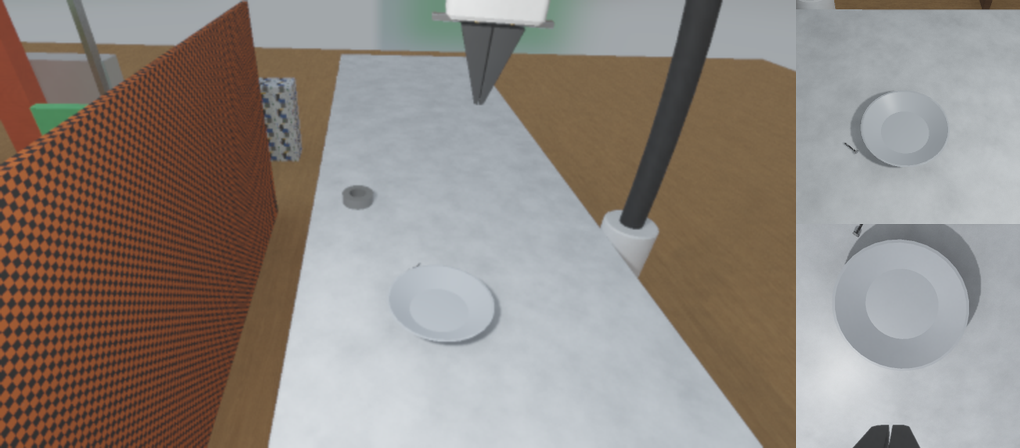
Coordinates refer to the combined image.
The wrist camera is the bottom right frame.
Input: Give an estimate of the distance between the bolt at column 861, row 225 and the surface at column 1000, row 225. Reply in plain English.
Output: approx 14.1 centimeters
Input: Measure the straight-line distance from the surface at column 863, row 375 to the surface at column 912, row 265. Reply in plain English.
Output: roughly 15.4 centimeters
Input: In this picture, how far from the camera is the surface at column 863, row 375? Reply in plain English.
Output: It's 41.4 centimeters away.
Input: Given 70 centimeters, is the bolt at column 861, row 225 nearer the camera than that?
Output: Yep.
Input: Depth to the surface at column 1000, row 225, please. Reply in plain English.
Output: Approximately 33.4 centimeters.
Input: Out of the surface at column 912, row 265 and the surface at column 938, row 405, which is closer in? Reply in plain English.
Output: The surface at column 912, row 265 is nearer the lens.
Input: If you measured straight from the surface at column 851, row 338 to the surface at column 885, row 316 with a ruler, what would you get? Reply in plain English.
Output: About 4.5 centimeters.
